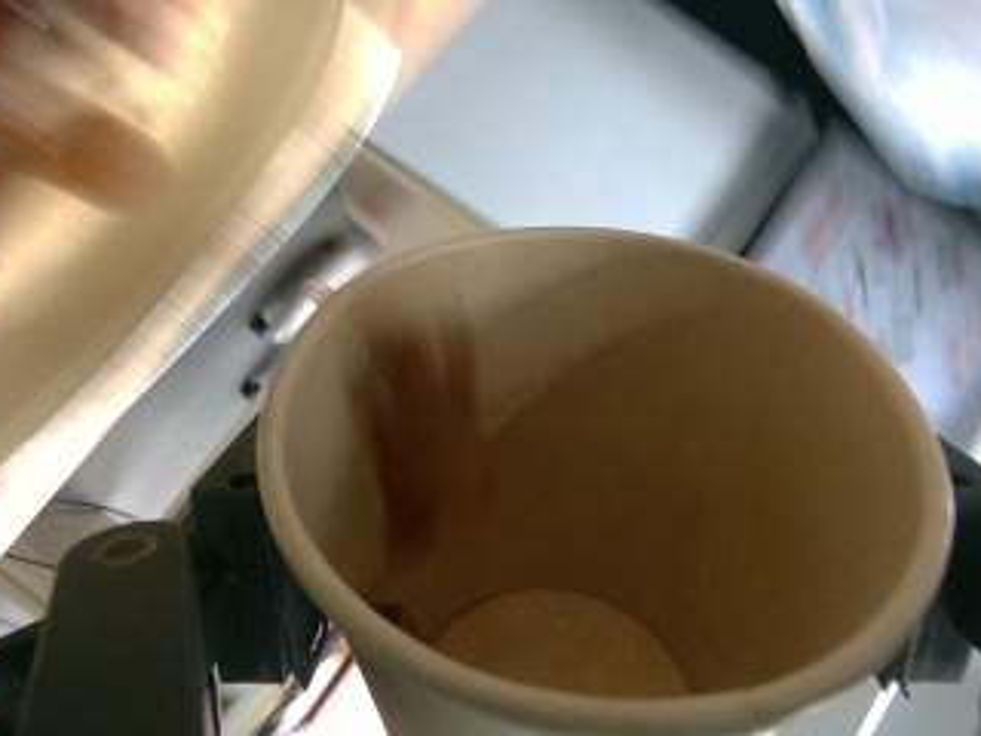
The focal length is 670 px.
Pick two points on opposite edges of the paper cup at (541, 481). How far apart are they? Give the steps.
Physical span ≈ 7.1 cm
Endpoints: (259, 481), (948, 481)
Span in pixels = 948 − 259 = 689 px
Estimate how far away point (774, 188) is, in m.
1.51
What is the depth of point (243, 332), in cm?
188.9
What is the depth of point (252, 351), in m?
2.00
